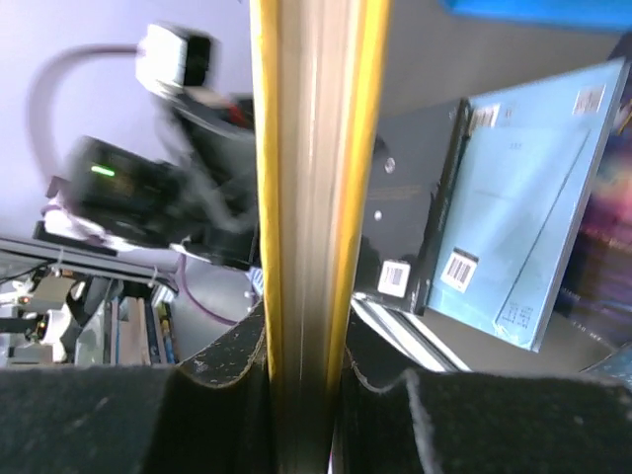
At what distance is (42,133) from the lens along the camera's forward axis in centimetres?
60.2

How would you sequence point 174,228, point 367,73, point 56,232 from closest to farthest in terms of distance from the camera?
point 367,73
point 174,228
point 56,232

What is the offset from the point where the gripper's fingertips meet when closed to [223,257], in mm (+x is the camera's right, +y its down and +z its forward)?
(-105, 0, 306)

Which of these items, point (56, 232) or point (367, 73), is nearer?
point (367, 73)

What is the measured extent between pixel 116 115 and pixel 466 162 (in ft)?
1.864

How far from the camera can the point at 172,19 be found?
614mm

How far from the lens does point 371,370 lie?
0.244ft

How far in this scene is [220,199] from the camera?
259 millimetres

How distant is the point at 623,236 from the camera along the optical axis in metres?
0.271

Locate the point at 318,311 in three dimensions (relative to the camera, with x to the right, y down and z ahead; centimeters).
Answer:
(0.0, 1.4, 7.5)

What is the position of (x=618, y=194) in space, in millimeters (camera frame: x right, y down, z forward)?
(221, -34, 279)

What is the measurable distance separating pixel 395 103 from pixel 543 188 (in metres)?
0.245

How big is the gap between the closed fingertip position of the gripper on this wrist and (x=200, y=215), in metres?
0.216

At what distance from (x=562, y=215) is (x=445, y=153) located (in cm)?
13.2

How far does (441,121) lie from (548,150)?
0.386 ft

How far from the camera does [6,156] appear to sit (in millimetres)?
593

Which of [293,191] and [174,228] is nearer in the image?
[293,191]

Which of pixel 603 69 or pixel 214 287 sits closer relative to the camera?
pixel 603 69

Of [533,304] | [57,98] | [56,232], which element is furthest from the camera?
[57,98]

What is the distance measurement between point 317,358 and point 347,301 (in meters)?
0.015

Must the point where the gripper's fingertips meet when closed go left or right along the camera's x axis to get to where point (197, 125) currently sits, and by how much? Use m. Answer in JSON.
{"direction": "left", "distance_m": 0.075}

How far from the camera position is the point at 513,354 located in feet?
1.053

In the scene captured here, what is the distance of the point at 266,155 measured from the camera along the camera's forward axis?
0.199 feet

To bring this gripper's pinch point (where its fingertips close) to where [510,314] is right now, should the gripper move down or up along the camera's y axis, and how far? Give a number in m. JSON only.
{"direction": "down", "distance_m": 0.036}

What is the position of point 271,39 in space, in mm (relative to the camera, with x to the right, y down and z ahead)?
(-6, -28, 53)

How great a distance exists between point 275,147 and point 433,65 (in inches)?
18.17

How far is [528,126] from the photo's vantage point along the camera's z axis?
32.2 cm
